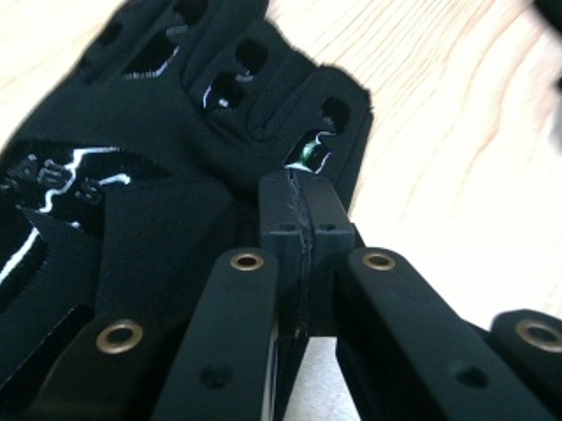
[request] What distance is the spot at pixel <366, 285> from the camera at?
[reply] Approximately 2.8 inches
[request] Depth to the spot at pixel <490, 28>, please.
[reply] Approximately 6.8 inches
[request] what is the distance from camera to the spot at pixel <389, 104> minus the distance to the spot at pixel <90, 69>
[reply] Approximately 1.1 inches
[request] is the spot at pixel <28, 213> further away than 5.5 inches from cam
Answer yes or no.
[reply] No
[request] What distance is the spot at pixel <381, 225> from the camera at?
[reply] Approximately 4.9 inches
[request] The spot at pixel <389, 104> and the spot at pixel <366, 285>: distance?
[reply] Approximately 3.8 inches
